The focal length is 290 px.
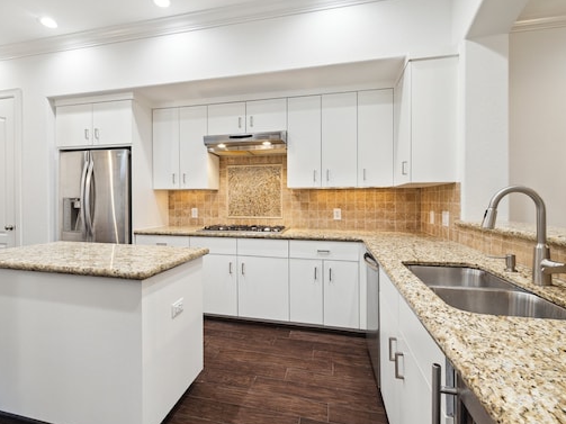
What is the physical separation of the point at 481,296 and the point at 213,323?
237 centimetres

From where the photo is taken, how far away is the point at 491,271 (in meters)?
1.48

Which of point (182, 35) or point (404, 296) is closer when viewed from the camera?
point (404, 296)

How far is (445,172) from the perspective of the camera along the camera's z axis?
2333mm

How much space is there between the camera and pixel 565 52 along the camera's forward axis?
2556 mm

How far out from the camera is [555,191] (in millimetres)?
2596

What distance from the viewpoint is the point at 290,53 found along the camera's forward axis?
8.46 ft

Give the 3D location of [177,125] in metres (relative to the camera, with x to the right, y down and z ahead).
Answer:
(-1.23, -1.00, 3.26)

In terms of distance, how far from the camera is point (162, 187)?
332 centimetres

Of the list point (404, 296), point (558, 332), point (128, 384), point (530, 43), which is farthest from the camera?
point (530, 43)

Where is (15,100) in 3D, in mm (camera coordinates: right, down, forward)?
(-3149, -1306, 3190)

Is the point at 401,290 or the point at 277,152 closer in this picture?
the point at 401,290

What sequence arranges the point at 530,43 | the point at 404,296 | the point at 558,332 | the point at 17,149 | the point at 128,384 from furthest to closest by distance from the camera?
the point at 17,149 → the point at 530,43 → the point at 128,384 → the point at 404,296 → the point at 558,332

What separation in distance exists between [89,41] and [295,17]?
2215 mm

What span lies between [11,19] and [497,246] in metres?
4.56

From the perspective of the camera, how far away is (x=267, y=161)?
135 inches

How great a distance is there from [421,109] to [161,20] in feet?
8.30

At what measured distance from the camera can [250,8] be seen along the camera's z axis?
2576mm

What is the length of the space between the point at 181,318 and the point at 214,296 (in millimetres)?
1295

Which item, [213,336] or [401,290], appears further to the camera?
[213,336]

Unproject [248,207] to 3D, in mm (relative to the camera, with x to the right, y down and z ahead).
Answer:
(-437, -54, 3494)

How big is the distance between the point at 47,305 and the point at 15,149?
2909 millimetres

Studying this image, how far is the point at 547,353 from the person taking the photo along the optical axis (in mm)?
688
